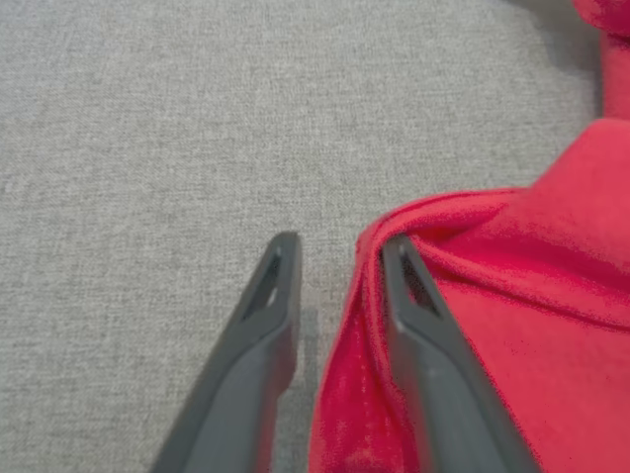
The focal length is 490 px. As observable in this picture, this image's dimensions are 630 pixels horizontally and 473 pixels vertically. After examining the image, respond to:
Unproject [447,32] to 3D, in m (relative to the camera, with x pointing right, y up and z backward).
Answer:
(0.052, 0.080, -0.180)

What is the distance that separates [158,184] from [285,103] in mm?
51

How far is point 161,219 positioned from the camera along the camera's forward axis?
6.03 inches

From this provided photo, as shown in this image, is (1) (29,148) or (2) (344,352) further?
(1) (29,148)

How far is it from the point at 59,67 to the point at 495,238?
0.167m

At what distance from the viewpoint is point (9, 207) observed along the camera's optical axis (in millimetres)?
158

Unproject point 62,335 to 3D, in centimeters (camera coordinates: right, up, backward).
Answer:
(-6.9, -2.7, -14.1)

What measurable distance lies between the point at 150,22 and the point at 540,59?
0.504 ft

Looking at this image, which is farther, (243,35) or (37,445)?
(243,35)

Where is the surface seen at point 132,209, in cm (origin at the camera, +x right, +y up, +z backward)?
(-5.7, 0.9, -15.5)

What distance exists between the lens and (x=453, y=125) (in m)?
0.161

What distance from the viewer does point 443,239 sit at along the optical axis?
0.431ft

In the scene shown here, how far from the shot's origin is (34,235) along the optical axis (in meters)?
0.154

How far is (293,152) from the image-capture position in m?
0.160

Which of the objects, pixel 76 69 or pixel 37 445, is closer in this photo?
pixel 37 445

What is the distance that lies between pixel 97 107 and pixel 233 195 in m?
0.064

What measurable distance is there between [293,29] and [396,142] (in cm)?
6.7

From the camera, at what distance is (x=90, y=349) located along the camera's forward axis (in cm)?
13.9

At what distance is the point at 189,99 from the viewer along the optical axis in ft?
0.565

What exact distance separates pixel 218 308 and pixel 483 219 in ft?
0.252

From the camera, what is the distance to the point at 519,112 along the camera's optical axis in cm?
16.2
